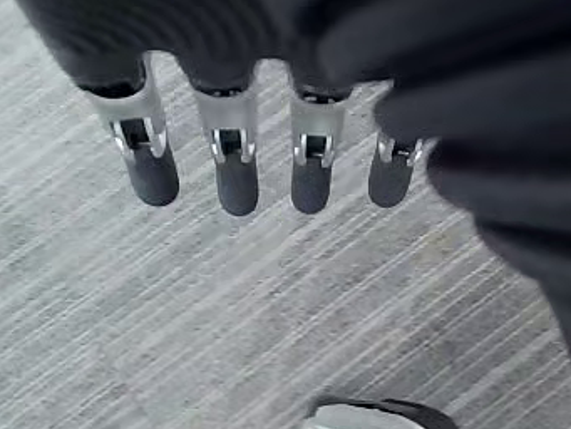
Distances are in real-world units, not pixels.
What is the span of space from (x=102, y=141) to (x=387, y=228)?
1.226ft

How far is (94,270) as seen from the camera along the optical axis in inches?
25.54

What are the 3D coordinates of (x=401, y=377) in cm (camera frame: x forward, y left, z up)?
(57.2, -13.7, -19.2)

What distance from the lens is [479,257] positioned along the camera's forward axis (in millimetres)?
588

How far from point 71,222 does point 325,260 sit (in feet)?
1.040

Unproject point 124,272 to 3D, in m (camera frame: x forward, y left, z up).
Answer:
(0.643, 0.192, -0.072)

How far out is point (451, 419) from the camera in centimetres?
55.2

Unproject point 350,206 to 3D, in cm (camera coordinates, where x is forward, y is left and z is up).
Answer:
(62.3, -8.2, 0.9)

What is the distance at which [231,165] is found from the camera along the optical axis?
0.564ft

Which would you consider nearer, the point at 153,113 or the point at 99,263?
the point at 153,113

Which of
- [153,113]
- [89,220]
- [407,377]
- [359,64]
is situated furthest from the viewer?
[89,220]

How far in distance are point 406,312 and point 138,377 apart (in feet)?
1.079

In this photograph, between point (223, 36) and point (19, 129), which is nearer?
point (223, 36)

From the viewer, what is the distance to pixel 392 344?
1.905 ft

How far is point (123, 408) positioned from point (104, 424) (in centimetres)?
2.9

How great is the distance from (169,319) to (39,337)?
158 mm

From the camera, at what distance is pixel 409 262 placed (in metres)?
0.598

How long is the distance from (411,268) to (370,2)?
1.832 feet

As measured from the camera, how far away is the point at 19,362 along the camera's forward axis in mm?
640

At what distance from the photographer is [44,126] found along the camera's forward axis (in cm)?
69.9

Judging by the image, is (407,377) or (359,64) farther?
(407,377)

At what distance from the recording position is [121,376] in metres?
0.619

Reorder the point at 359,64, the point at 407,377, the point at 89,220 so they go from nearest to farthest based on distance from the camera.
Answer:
1. the point at 359,64
2. the point at 407,377
3. the point at 89,220
